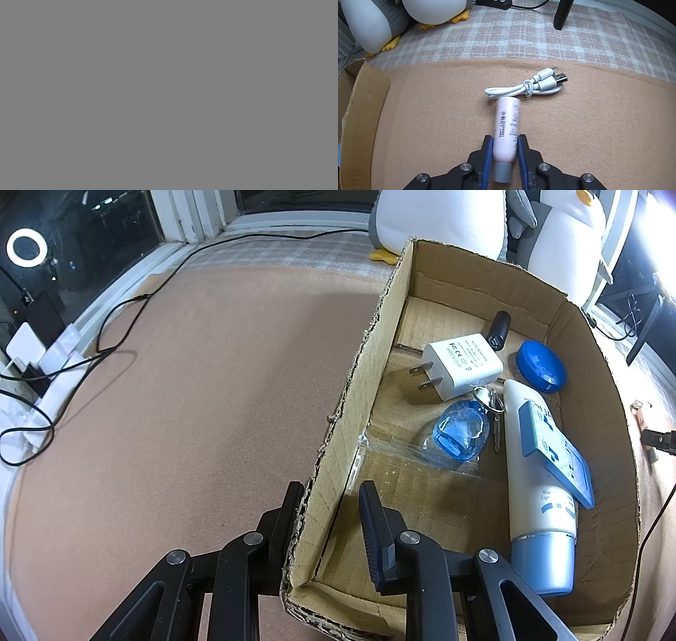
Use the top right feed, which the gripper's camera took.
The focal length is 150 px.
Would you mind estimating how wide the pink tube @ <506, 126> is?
approx. 1.9 centimeters

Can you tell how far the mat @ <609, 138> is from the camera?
approx. 11.4 centimeters

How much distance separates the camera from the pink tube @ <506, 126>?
approx. 11.5 centimeters

